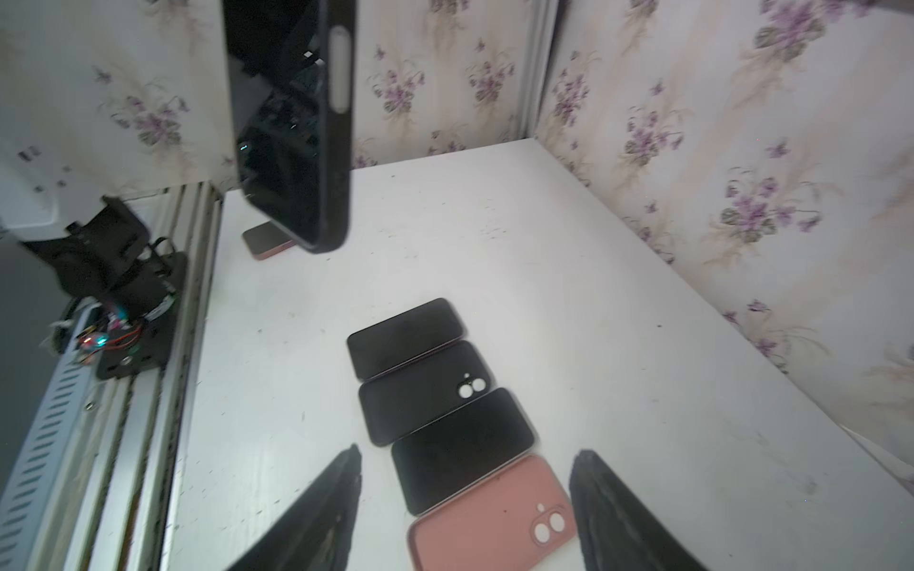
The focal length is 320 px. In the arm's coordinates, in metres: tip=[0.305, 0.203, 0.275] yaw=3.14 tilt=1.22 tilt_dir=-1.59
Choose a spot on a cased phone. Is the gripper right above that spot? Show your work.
Cased phone: pixel (292, 124)
Going straight down, the gripper lands at: (448, 556)
Offset right in the picture ≈ -0.055 m
Offset up in the picture ≈ 0.076 m
Picture right, in the arm's axes = (cos(yaw), sin(yaw)) = (cos(3.14), sin(3.14)) = (-1.000, 0.002)
Picture up, in the arm's axes = (-sin(yaw), cos(yaw)) = (-0.002, -1.000)
Move = offset right · picture right + offset up · picture up = -0.055 · (-1.000, 0.002) + 0.076 · (-0.002, -1.000) = (0.055, -0.076) m
Goal = tip + move = (0.305, 0.203) + (0.055, -0.076) = (0.360, 0.127) m
Length of the move = √(0.055² + (-0.076)²) = 0.094 m
Lined up (within 0.02 m)? 0.094 ≥ 0.02, so no
